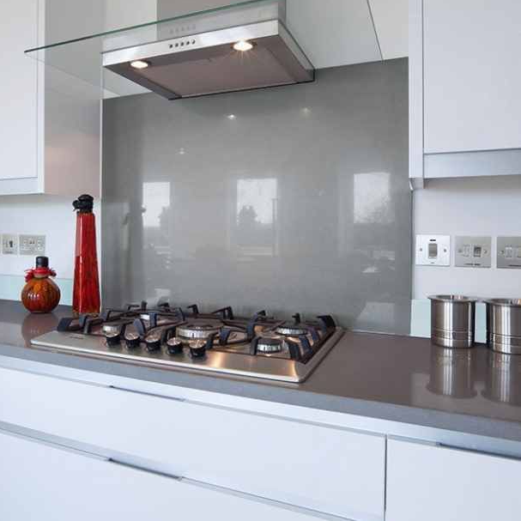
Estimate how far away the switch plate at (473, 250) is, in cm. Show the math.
Opposite edges: (454, 252), (491, 252)
True size: about 11.1 cm
Size in pixels = 491 - 454 = 37 px
Focal length: about 470 px
Distance = focal length * true size / size in pixels = 470 * 11.1 / 37 = 141.0 cm
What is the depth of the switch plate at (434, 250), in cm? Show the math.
Opposite edges: (414, 250), (450, 250)
True size: about 11.0 cm
Size in pixels = 450 - 414 = 36 px
Distance = focal length * true size / size in pixels = 470 * 11.0 / 36 = 143.6 cm
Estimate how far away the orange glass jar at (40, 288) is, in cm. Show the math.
Opposite edges: (40, 256), (40, 313)
True size: about 22.1 cm
Size in pixels = 313 - 256 = 57 px
Distance = focal length * true size / size in pixels = 470 * 22.1 / 57 = 182.2 cm
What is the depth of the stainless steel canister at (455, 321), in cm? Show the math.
Opposite edges: (452, 294), (452, 348)
True size: about 14.7 cm
Size in pixels = 348 - 294 = 54 px
Distance = focal length * true size / size in pixels = 470 * 14.7 / 54 = 127.9 cm
